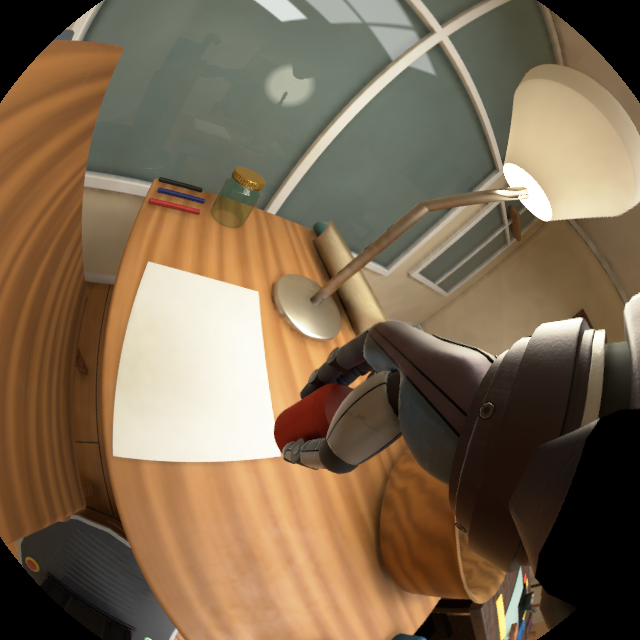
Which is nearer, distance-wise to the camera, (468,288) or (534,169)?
(534,169)

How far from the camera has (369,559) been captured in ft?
0.763

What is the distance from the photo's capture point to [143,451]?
0.176 m

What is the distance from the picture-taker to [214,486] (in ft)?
0.675

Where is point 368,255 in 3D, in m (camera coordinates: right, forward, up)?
(0.086, 0.395, 0.114)

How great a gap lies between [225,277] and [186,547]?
43.0cm

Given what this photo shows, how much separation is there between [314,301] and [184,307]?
262mm

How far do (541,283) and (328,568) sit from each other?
311.6 centimetres

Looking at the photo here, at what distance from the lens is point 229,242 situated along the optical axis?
1.552 ft

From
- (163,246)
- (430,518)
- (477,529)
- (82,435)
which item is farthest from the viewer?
(82,435)

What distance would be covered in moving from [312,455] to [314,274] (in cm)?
56.0

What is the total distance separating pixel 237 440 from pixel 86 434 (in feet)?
2.712

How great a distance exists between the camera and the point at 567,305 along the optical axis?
1.546 metres

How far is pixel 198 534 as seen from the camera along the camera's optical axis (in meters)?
0.154

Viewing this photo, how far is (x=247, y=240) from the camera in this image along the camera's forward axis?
51.9 cm

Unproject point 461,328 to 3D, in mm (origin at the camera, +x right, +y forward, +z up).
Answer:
(1787, 2571, -107)

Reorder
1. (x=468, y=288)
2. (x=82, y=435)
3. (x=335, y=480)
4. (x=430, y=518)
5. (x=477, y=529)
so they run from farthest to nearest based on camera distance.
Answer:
(x=468, y=288) > (x=82, y=435) > (x=335, y=480) > (x=430, y=518) > (x=477, y=529)

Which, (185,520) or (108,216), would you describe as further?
(108,216)

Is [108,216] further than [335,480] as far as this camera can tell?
Yes

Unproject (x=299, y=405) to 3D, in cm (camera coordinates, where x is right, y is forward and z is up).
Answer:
(-1.2, 13.4, -5.2)

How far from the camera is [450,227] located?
1380 mm

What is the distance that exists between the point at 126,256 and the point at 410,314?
8.756 feet

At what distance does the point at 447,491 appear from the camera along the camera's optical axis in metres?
0.231
